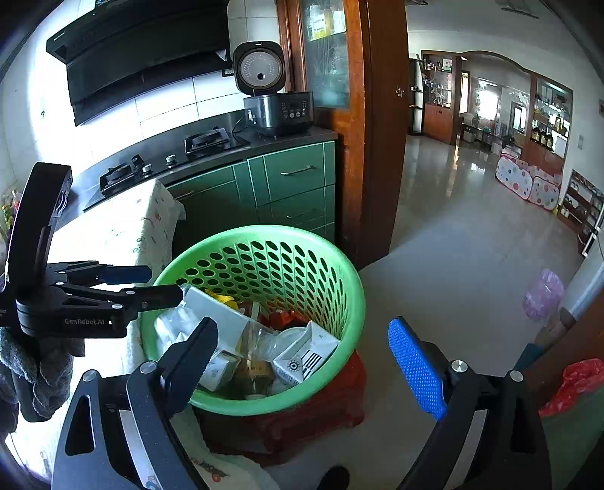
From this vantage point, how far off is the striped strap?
No striped strap visible.

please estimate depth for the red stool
50.2 cm.

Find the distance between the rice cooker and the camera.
74.1 cm.

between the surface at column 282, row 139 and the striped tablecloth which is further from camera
Striped tablecloth not visible.

